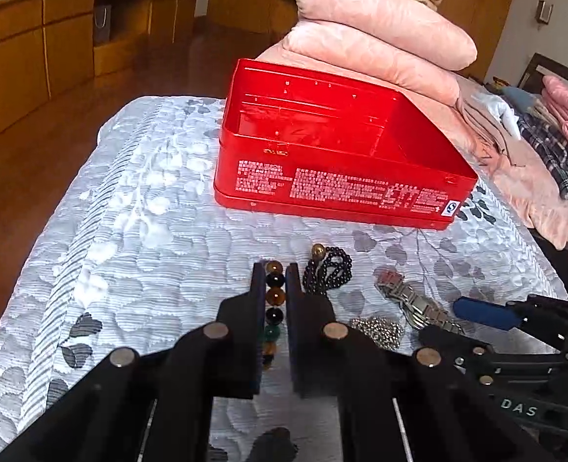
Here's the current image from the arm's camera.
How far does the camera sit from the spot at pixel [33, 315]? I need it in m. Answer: 0.139 m
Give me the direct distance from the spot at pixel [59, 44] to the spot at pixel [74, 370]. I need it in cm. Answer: 164.9 cm
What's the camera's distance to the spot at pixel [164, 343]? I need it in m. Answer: 0.159 m
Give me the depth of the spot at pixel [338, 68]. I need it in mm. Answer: 860 mm
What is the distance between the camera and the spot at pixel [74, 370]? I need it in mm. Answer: 129 mm
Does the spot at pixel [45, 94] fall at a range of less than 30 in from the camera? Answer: no
